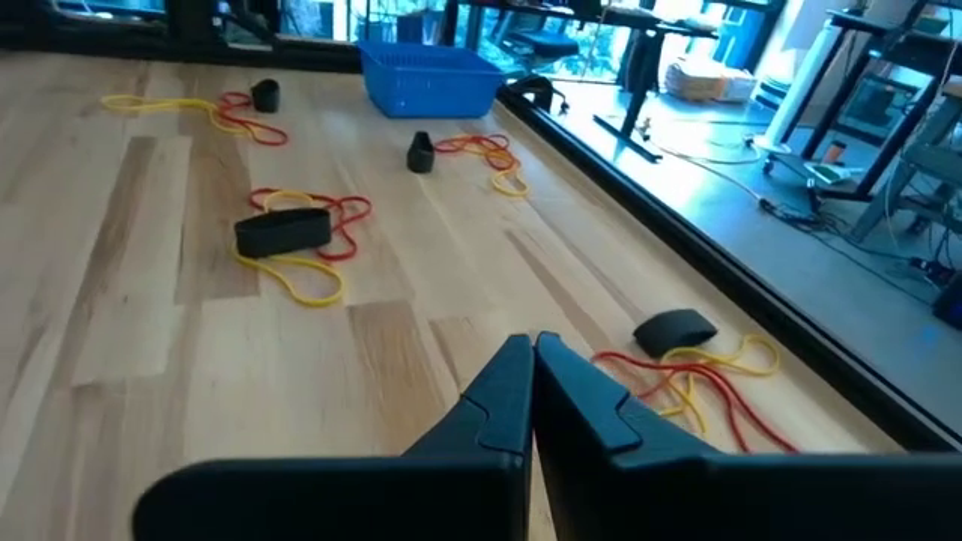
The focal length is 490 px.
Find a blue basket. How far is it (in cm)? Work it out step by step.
Position in the image: (429, 81)
Opposite edges: (364, 79), (502, 79)
Apparent size = 502 - 364 = 138 px
Physical size ≈ 16.0 cm
Distance = focal length · physical size / apparent size = 490 · 16.0 / 138 = 56.8 cm
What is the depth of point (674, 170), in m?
3.036
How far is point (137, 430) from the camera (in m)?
0.202
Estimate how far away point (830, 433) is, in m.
0.272
